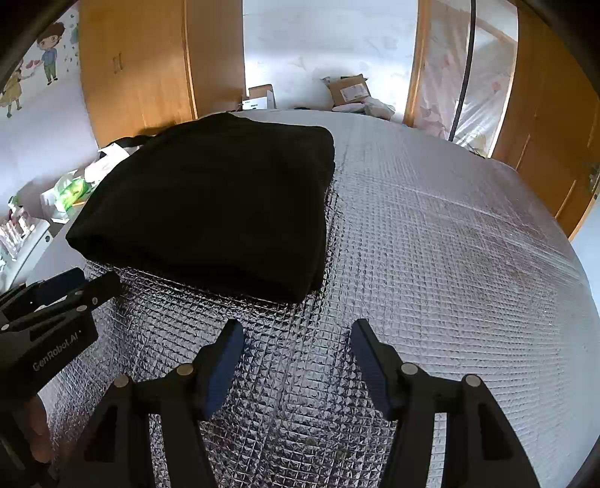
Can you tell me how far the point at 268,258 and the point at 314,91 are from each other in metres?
1.346

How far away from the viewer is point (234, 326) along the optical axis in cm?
10.4

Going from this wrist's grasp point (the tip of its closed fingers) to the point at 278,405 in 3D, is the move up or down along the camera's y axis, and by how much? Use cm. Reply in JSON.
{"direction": "down", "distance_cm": 3.3}

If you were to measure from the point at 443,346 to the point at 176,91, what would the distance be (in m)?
1.107

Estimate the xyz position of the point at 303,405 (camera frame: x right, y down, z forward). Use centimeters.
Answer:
(0.3, 6.9, 9.6)

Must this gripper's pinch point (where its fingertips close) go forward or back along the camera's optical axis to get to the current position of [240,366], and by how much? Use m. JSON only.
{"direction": "back", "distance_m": 0.021}

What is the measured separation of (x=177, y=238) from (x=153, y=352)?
0.233ft

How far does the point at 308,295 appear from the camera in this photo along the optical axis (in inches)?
5.44

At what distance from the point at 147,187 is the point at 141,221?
39 mm

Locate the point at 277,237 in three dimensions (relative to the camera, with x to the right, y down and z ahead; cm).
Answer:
(-1.1, -1.5, 12.8)

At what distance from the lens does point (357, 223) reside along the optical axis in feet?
0.592

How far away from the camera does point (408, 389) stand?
0.063 metres

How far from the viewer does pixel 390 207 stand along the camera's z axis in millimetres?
197

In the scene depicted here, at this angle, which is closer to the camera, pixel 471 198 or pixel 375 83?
pixel 471 198

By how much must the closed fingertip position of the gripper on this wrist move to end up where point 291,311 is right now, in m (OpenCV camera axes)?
(-0.005, -0.008, 0.001)

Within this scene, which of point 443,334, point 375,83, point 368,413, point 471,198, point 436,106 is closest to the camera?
point 368,413

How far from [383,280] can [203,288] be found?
118 millimetres

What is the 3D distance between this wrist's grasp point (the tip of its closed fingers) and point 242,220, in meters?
0.071

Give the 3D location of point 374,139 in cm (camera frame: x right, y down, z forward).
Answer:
(12.3, -20.0, 31.9)

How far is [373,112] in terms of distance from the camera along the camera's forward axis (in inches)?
35.13

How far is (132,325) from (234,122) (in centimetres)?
21.5

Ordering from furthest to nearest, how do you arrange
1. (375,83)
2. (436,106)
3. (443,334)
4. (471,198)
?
(436,106)
(375,83)
(471,198)
(443,334)

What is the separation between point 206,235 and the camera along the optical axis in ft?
0.418

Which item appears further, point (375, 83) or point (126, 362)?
point (375, 83)

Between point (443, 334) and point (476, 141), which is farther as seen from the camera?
point (476, 141)

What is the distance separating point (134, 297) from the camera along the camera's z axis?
13.3 centimetres

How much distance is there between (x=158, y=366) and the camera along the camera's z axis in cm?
10.4
